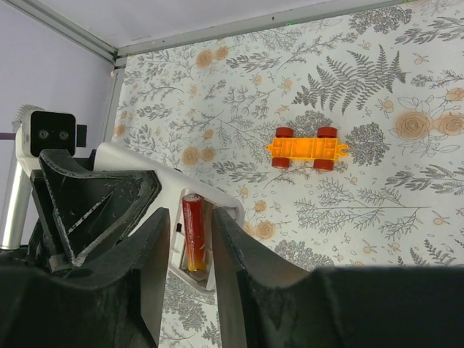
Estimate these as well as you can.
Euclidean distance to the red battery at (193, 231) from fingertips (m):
0.015
